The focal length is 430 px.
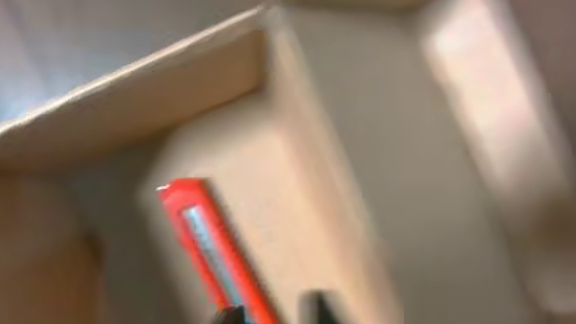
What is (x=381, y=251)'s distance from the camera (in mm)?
156

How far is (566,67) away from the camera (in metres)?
0.263

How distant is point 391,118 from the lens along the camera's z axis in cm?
19.4

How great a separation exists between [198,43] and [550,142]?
8.66 inches

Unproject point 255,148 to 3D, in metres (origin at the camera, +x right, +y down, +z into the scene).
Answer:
(-0.019, -0.007, 0.250)

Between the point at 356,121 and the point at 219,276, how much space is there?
124mm

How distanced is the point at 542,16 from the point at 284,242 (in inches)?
8.14

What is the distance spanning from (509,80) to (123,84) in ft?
0.719

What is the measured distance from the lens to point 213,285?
0.783 feet

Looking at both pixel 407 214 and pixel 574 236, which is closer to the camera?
pixel 407 214

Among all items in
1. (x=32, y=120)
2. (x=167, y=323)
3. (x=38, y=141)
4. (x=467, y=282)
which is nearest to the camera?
(x=32, y=120)

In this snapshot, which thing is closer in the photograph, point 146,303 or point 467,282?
point 467,282

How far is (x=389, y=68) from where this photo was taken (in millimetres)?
211

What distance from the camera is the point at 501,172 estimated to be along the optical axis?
25.8 centimetres

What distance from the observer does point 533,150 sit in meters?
0.259

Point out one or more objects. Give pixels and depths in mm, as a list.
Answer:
- cutter [202, 235]: 240 mm
- box walls [122, 92]: 164 mm

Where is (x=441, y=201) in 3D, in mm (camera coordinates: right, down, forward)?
(72, 19, 202)

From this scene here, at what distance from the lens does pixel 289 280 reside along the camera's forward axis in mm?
247
